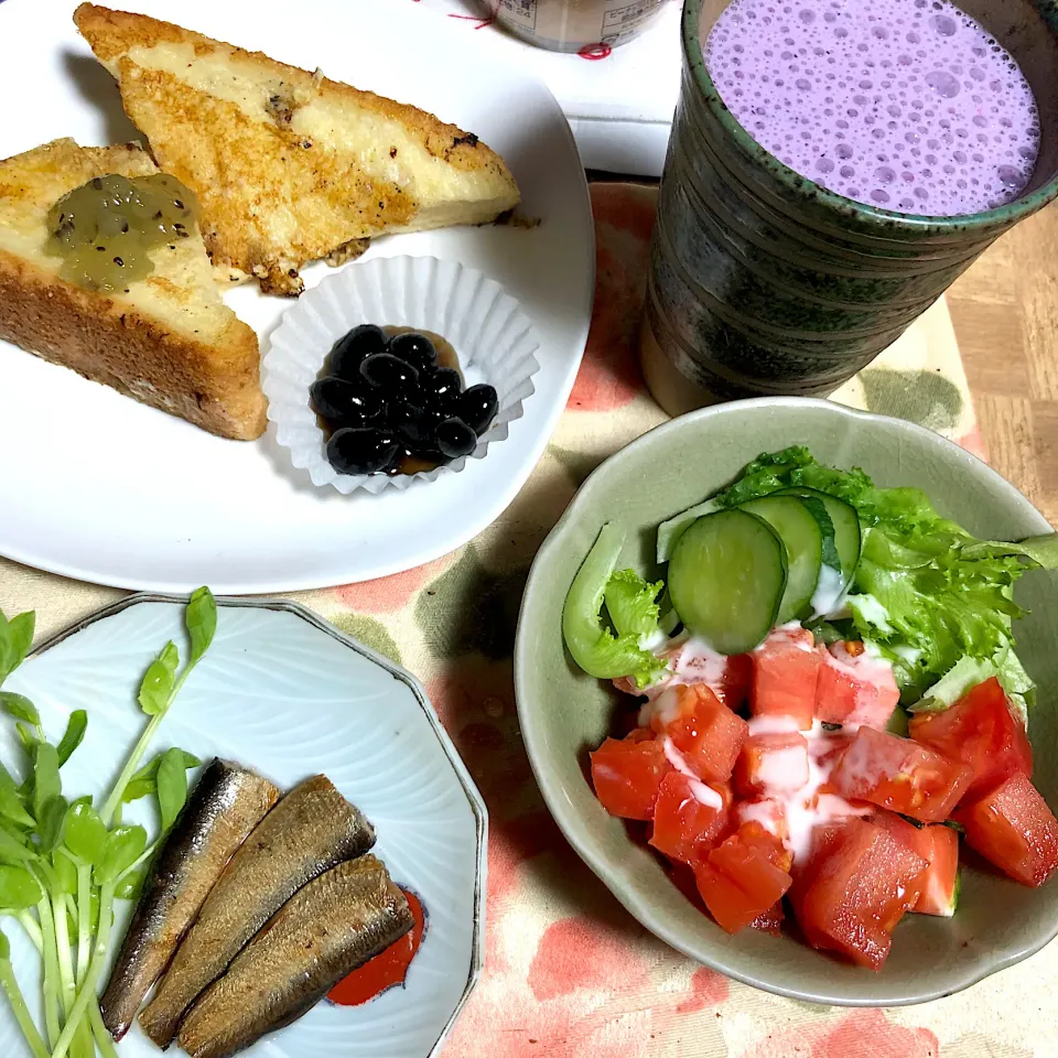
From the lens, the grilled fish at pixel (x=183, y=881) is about 35 cm away.
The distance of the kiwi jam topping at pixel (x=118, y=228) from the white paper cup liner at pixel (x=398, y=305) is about 8 cm.
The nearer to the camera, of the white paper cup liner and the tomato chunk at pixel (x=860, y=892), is the tomato chunk.
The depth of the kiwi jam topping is 38 cm.
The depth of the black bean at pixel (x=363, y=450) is 37 cm.
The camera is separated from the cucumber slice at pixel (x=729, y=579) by 34 cm.
